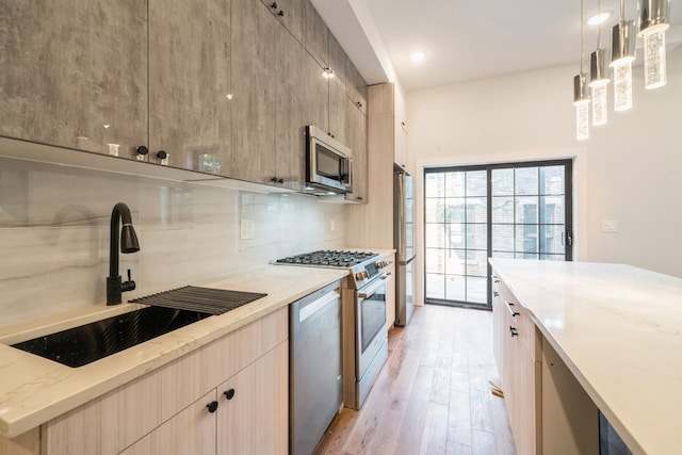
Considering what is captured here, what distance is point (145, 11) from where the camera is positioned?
96 centimetres

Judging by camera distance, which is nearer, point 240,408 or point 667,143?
point 240,408

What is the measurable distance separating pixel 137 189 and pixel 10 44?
2.14 feet

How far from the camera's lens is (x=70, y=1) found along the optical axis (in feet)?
2.53

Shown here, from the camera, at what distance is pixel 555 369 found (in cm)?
109

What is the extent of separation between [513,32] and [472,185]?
5.80ft

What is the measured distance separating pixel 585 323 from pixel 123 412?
1.36 m

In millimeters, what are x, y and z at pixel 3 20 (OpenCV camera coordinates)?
(-751, -460, 660)

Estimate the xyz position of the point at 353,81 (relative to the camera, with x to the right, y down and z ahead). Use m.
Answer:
(0.12, -1.41, 2.86)

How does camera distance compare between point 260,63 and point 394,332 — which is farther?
point 394,332

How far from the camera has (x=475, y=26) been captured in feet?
9.01

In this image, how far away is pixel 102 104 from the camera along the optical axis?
0.84m

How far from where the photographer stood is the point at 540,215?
3775mm

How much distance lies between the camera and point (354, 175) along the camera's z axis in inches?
111

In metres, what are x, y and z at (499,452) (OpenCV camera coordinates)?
(0.84, 1.19, 1.57)

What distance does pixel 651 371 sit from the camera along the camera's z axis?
0.68m

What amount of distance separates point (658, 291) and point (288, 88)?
218 cm

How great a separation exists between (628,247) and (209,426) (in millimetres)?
4383

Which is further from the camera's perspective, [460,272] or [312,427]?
[460,272]

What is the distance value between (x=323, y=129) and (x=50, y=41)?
1.62 meters

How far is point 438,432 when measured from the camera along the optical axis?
1722 mm

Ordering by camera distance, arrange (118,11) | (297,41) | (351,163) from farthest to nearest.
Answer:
(351,163)
(297,41)
(118,11)

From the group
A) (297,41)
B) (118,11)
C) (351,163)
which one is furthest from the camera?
(351,163)
